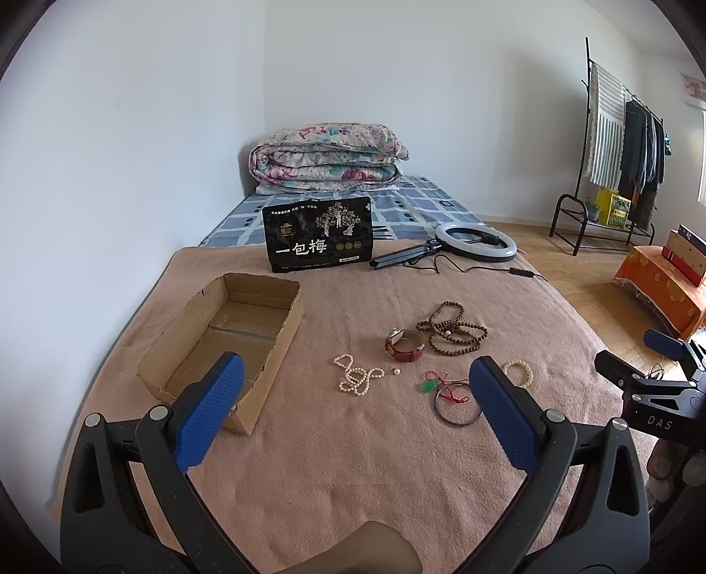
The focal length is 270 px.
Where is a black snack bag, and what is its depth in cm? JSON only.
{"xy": [309, 234], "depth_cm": 57.7}
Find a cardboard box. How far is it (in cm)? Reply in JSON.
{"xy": [248, 315], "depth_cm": 45.3}
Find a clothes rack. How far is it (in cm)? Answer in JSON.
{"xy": [579, 214], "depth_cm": 152.0}
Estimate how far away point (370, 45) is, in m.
1.217
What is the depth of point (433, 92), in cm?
139.5
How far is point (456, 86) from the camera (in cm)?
136.5
